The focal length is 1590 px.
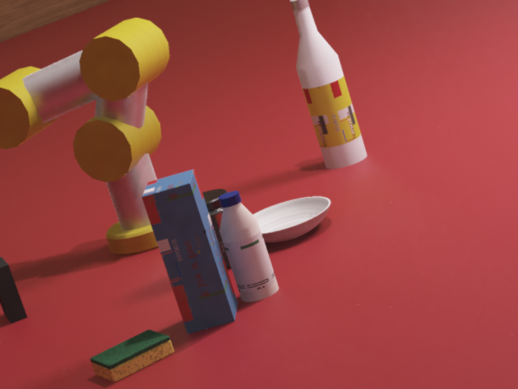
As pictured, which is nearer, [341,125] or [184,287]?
[184,287]

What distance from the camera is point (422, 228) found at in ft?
7.60

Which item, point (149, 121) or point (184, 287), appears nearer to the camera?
point (184, 287)

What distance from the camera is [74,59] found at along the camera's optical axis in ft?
8.51

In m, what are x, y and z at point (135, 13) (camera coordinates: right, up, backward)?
(-0.441, 0.647, -5.677)

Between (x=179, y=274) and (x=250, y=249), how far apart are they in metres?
0.12

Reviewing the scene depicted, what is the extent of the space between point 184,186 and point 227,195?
0.356ft

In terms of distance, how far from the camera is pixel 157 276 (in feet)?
8.15

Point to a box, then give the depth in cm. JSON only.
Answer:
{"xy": [10, 295], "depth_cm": 246.9}

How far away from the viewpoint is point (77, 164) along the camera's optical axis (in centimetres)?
347.5

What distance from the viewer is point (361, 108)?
317.2 centimetres

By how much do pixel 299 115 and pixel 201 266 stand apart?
3.831ft

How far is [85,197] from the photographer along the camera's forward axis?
315.4 centimetres

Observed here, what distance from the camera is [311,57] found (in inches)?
107.61

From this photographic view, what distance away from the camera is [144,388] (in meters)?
2.03

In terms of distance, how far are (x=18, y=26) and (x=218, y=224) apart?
3.88m

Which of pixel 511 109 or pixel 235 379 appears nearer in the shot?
pixel 235 379

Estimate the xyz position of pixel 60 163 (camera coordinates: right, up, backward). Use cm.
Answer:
(-44.4, 7.0, -354.7)
